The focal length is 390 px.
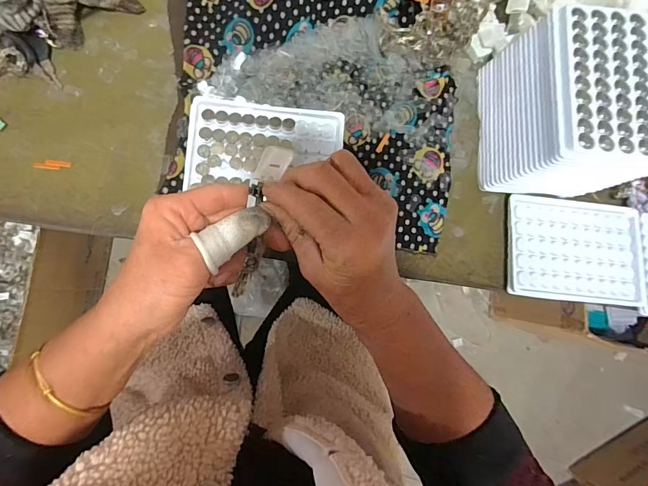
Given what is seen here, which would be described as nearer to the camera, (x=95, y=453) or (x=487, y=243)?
(x=95, y=453)

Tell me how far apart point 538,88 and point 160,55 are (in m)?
0.339

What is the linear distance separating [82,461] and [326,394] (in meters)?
0.276

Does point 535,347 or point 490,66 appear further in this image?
point 535,347

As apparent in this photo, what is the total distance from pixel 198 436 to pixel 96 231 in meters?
0.201

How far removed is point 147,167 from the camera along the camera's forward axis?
0.342m

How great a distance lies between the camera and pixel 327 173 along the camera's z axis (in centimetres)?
24.6

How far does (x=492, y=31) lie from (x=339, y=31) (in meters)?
0.152

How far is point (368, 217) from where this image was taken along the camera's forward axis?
0.244 meters

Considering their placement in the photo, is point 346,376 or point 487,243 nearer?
point 487,243

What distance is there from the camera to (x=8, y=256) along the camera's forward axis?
0.778 meters

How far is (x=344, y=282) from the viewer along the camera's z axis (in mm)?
246

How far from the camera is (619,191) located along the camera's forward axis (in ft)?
1.390

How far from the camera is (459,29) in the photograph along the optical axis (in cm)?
38.8

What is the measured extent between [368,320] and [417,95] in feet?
0.782

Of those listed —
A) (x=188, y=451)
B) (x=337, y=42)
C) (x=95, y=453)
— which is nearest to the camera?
(x=95, y=453)

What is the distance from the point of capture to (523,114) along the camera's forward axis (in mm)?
359

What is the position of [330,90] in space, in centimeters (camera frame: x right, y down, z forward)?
(0.5, -14.9, 37.7)

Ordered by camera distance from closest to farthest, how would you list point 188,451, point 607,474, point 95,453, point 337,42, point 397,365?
point 95,453 → point 188,451 → point 397,365 → point 337,42 → point 607,474

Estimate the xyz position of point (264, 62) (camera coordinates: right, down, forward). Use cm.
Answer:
(-5.8, -17.4, 36.5)

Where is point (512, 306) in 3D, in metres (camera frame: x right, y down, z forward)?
(0.480, 0.159, 1.095)

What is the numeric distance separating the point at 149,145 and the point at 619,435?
1375 mm

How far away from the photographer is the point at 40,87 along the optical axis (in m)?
0.329
